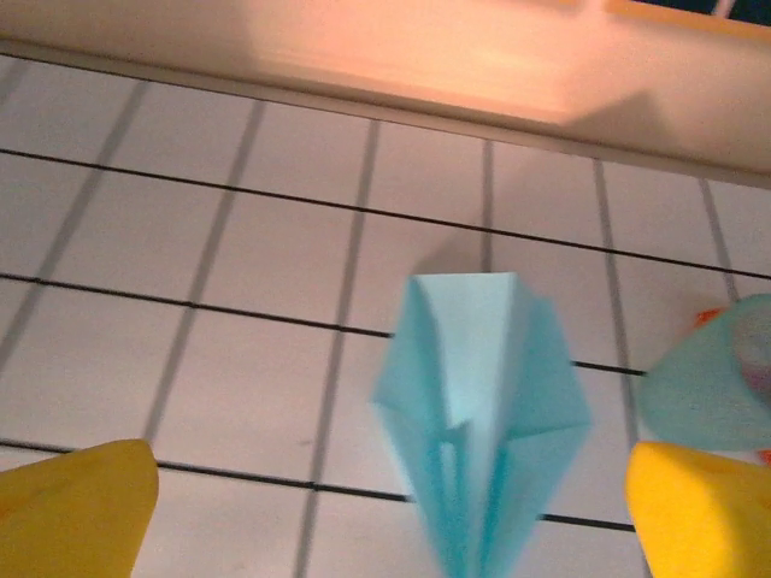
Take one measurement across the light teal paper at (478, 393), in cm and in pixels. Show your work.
Real span ≈ 16.4 cm
Edges: (431, 276), (533, 527)
Span in pixels = √((533 − 431)² + (527 − 276)²) = 271 px
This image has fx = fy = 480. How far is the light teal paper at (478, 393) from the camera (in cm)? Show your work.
Depth = focal length × real span ÷ span in pixels = 480 × 16.4 ÷ 271 = 29.0 cm
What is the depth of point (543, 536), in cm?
27.5
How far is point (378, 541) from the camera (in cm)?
26.5
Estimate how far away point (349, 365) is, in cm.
31.0
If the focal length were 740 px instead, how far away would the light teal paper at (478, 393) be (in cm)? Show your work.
Depth = focal length × real span ÷ span in pixels = 740 × 16.4 ÷ 271 = 44.8 cm
